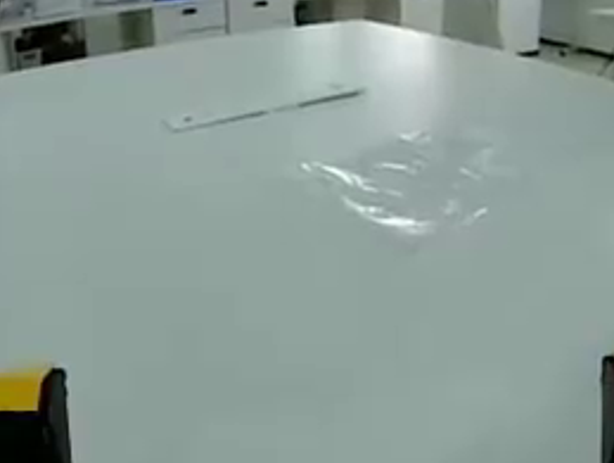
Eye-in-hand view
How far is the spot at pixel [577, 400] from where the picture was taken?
about 22.9 cm

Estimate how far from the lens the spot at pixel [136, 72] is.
about 90.3 cm

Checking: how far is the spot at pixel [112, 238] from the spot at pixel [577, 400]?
about 34.8 cm

